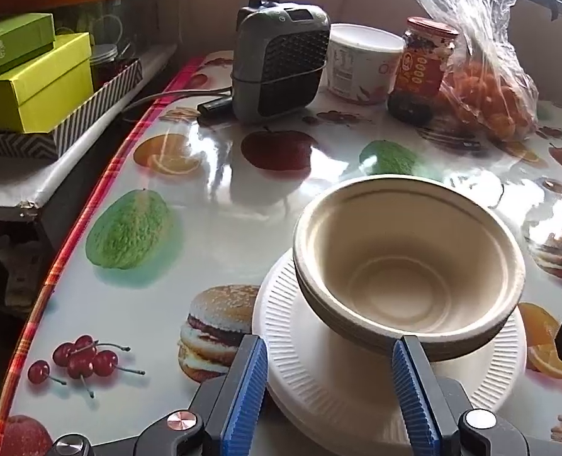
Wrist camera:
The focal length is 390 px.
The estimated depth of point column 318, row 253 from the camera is 215 mm.
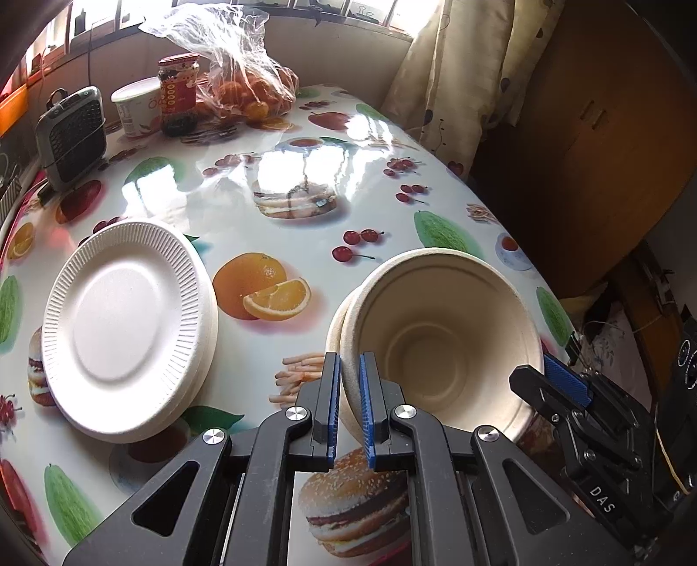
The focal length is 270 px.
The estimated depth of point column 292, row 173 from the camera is 304 mm.
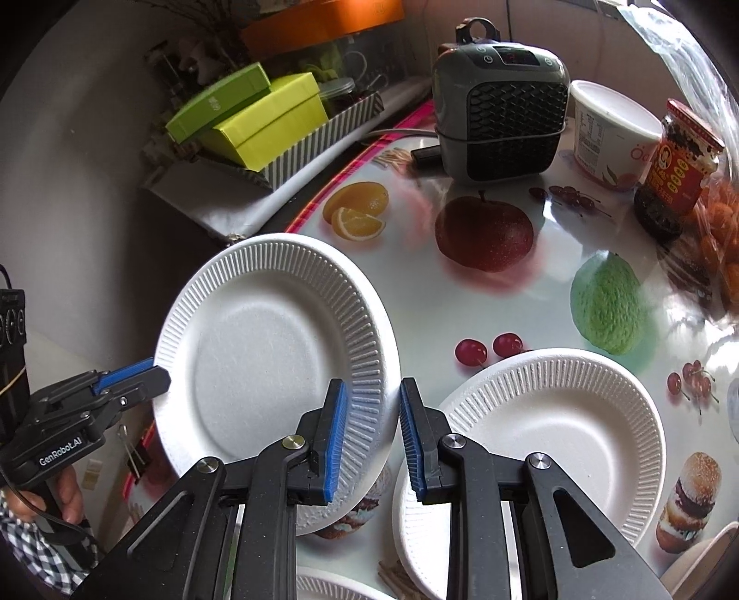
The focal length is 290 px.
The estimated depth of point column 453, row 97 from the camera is 149 mm.
